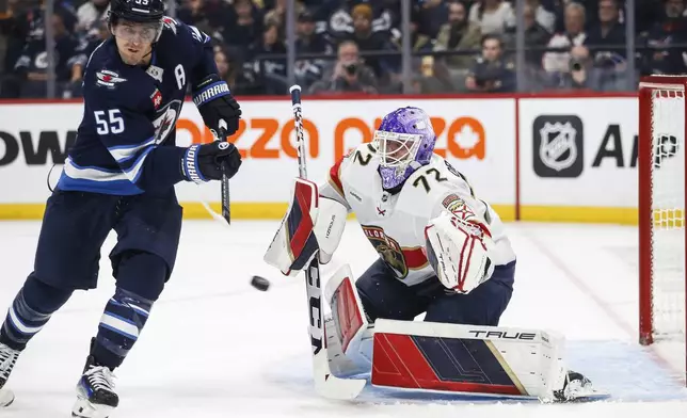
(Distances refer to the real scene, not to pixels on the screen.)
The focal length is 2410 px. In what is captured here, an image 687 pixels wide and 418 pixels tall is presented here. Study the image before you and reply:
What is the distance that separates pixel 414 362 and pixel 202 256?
532 centimetres

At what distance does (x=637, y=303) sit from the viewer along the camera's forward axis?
9.73m

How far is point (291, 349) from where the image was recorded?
8.23 meters

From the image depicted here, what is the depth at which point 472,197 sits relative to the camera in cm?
690

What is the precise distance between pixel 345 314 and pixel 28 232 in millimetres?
6618

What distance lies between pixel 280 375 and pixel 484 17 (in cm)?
775

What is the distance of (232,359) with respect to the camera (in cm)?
793

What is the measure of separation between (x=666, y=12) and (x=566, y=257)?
318cm

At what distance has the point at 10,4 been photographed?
15594 mm

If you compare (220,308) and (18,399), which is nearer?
(18,399)

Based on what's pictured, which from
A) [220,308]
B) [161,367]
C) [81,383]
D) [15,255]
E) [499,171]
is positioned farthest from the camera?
[499,171]

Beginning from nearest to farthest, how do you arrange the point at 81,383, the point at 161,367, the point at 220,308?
the point at 81,383 → the point at 161,367 → the point at 220,308

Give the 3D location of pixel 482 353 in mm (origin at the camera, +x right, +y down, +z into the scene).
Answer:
(389, 404, 6723)

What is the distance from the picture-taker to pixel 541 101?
1409cm

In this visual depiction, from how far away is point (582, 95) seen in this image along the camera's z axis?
46.0 ft

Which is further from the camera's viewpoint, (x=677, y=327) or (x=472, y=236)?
(x=677, y=327)

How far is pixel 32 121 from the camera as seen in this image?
14.5 metres

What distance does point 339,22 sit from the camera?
50.3 ft

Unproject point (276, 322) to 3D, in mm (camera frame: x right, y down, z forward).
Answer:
(-253, 431, 9125)

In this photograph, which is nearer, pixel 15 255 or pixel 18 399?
pixel 18 399

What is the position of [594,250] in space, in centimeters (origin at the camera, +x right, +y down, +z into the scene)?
(128, 21, 1228)

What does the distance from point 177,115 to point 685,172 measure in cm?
151

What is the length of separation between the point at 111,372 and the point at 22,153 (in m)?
8.28
